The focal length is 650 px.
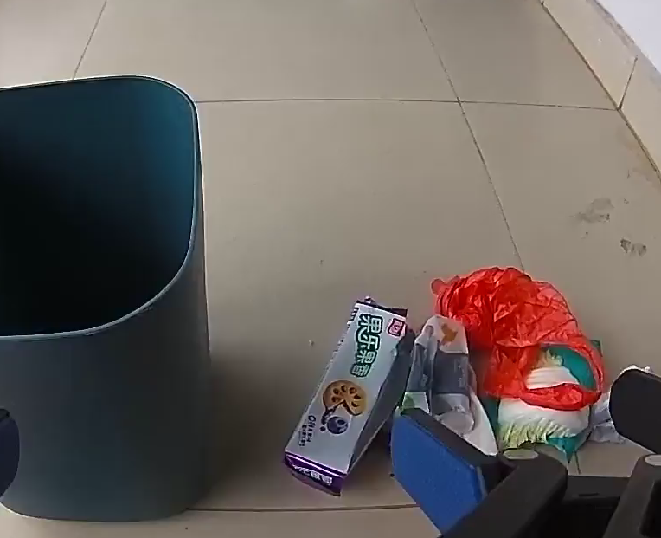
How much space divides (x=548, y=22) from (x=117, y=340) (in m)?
1.153

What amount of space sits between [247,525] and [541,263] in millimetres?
449

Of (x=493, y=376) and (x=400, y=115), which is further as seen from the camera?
(x=400, y=115)

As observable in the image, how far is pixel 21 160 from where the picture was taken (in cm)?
42.2

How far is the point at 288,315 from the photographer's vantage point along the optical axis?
0.650 metres

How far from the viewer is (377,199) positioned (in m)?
0.780

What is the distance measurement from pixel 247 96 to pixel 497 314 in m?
0.493

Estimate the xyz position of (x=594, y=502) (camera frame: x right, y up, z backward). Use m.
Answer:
(0.045, -0.037, -0.095)

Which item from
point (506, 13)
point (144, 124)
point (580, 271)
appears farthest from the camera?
point (506, 13)

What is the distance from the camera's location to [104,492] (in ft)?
1.379

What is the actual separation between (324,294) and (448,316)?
0.432 ft

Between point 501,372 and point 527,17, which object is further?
point 527,17

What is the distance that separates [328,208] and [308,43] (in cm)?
39.6

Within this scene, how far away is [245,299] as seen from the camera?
65.9 cm

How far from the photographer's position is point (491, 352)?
24.63 inches

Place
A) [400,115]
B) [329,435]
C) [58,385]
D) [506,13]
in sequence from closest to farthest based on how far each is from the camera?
[58,385], [329,435], [400,115], [506,13]

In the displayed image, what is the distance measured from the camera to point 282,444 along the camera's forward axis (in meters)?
0.551

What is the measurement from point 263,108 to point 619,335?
0.560 m

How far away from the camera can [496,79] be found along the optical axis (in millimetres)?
996

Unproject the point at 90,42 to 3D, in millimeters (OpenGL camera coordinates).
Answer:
(-400, 393, -1001)

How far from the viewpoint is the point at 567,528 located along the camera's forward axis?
0.095m

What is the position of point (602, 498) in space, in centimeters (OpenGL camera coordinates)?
(4.6, -3.7, -9.5)

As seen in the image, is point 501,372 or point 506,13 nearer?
point 501,372
